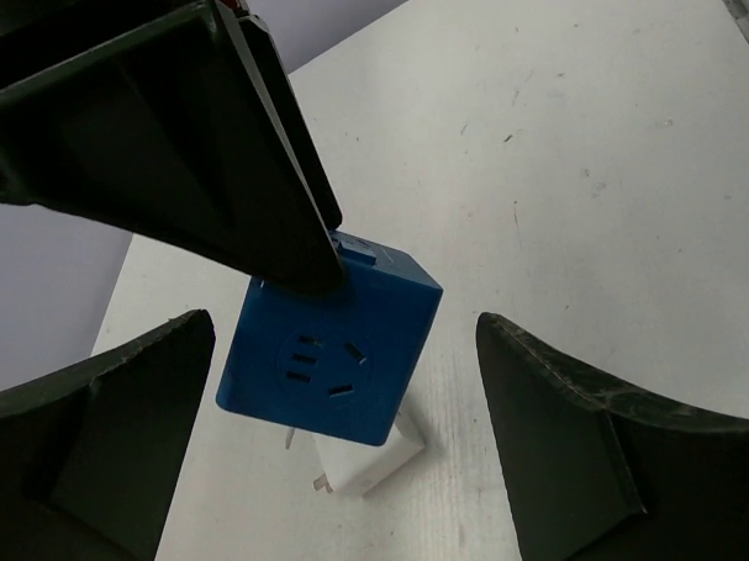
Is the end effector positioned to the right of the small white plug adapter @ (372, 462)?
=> no
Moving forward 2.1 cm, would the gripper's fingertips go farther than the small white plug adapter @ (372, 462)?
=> yes
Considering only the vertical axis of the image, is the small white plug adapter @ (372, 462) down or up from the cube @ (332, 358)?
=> down
